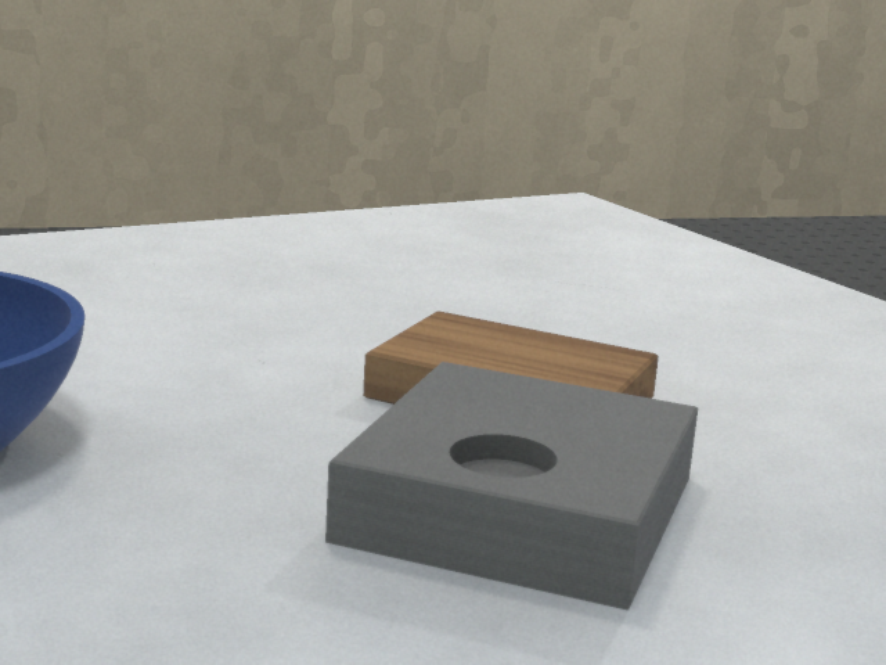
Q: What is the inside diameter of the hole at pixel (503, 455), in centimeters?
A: 2
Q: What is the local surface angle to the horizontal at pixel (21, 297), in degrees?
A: 78
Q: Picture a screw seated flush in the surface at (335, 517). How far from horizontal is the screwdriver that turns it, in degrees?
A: 0
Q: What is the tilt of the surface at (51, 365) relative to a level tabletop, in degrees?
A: 78
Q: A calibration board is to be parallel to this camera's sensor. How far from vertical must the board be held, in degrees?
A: 18
